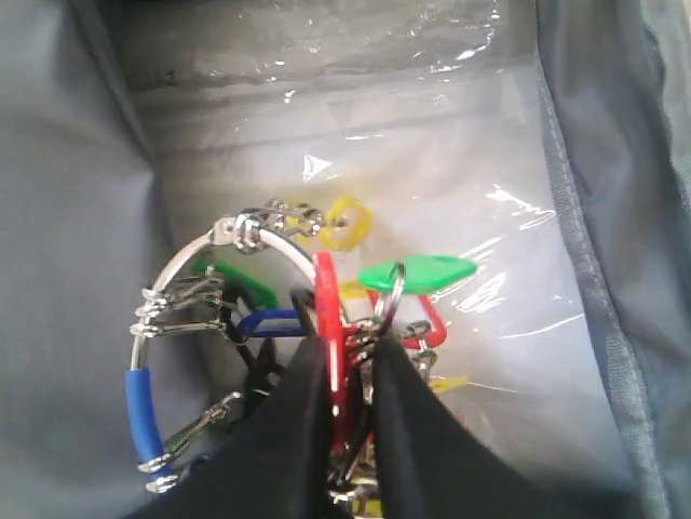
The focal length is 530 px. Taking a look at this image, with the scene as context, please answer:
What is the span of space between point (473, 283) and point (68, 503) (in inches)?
7.70

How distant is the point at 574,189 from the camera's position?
0.540ft

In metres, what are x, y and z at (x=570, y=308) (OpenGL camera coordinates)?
(0.093, -0.030, -0.220)

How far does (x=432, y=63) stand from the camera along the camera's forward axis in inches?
8.67

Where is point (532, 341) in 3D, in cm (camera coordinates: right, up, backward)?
(7.8, -4.4, -22.3)

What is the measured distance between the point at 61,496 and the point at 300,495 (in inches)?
8.51

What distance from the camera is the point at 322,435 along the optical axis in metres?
0.090

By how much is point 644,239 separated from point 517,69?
3.74 inches

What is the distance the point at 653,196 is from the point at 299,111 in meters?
0.143

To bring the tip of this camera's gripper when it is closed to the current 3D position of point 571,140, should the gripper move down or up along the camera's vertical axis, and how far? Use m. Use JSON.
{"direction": "up", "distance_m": 0.061}

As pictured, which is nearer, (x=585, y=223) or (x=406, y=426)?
(x=406, y=426)

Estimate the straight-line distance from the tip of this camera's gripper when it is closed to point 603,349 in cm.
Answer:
9.1

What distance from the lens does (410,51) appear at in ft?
0.725

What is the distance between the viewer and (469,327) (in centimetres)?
22.6

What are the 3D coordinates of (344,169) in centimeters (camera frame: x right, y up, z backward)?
(0.0, 2.9, -23.3)

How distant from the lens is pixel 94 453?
0.226 m

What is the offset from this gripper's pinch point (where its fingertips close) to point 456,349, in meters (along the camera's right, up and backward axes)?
(0.046, -0.017, -0.107)

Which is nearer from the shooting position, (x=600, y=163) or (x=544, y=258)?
(x=600, y=163)

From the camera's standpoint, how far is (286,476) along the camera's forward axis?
6.7cm

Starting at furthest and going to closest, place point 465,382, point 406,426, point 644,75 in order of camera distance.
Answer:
1. point 465,382
2. point 644,75
3. point 406,426

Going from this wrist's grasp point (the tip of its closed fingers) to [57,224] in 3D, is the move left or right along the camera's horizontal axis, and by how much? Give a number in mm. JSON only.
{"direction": "left", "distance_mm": 113}

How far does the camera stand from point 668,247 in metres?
0.146

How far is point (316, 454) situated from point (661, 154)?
0.404 ft

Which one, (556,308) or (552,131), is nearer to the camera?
(552,131)

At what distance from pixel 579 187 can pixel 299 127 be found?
0.121m

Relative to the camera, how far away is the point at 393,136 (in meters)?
0.228

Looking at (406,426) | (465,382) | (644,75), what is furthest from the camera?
(465,382)
